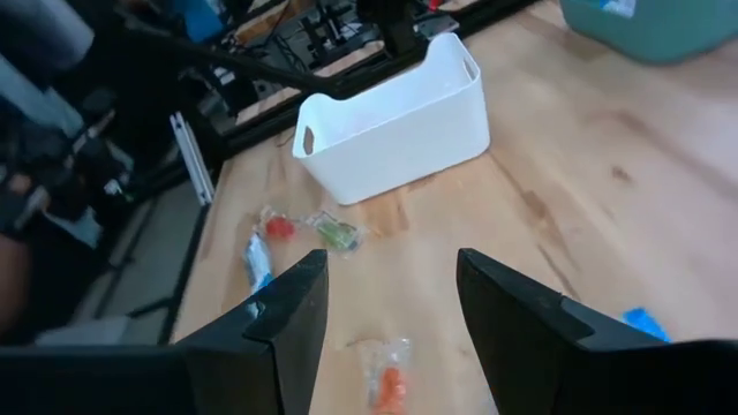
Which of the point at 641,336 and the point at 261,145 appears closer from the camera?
the point at 641,336

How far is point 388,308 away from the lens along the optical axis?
0.984 feet

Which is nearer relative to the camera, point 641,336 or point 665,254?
point 641,336

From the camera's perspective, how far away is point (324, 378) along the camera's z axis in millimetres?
280

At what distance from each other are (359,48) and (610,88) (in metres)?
0.473

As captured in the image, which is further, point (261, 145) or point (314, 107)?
point (261, 145)

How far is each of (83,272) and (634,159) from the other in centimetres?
302.3

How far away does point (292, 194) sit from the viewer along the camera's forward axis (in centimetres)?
48.1

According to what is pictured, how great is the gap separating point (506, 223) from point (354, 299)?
142 mm

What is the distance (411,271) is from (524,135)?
179 millimetres

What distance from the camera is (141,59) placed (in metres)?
0.547

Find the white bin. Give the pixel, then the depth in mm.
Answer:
(392, 120), 334 mm

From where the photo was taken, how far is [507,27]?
1.772 feet

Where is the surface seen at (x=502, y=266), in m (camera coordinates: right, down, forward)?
(0.033, 0.016, 0.093)

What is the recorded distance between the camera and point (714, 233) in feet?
0.760

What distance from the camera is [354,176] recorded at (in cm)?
37.7

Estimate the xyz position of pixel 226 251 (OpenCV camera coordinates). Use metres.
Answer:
(-0.171, 0.058, 0.456)

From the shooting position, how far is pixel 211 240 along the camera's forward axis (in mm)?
489
